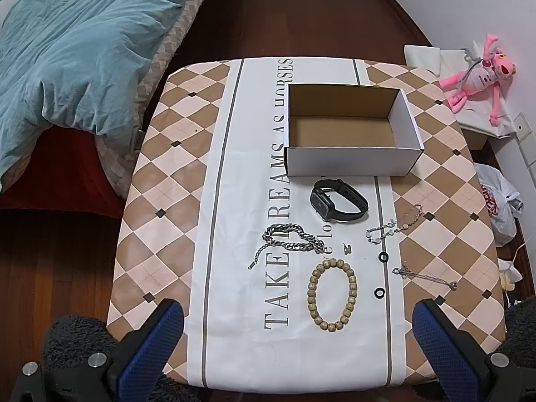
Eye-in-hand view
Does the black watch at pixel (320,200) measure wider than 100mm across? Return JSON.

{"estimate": false}

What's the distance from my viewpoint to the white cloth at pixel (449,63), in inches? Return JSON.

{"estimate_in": 34.1}

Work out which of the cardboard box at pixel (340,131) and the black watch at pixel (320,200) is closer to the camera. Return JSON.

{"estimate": "black watch"}

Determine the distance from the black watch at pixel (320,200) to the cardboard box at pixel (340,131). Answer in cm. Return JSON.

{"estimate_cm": 14.4}

